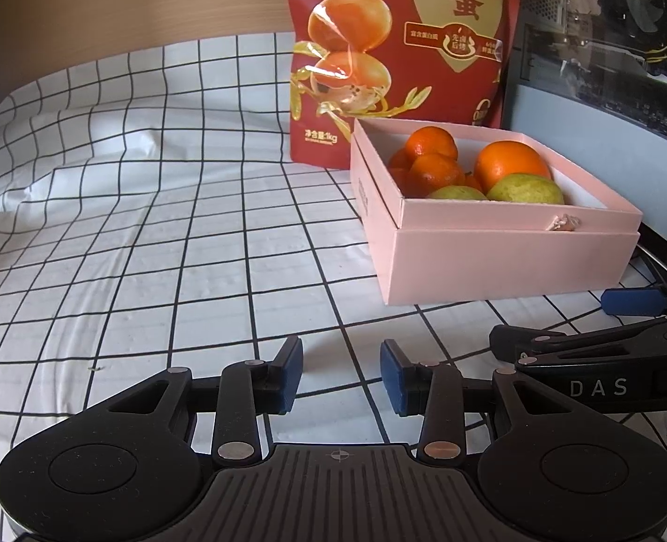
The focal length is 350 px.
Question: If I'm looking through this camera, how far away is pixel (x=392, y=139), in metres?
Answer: 0.329

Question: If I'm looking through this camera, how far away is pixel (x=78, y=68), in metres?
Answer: 0.305

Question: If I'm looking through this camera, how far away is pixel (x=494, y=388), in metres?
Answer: 0.086

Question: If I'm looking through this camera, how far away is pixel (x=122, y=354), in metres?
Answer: 0.165

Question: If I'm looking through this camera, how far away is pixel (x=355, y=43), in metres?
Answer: 0.302

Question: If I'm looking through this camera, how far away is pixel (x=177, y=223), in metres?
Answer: 0.282

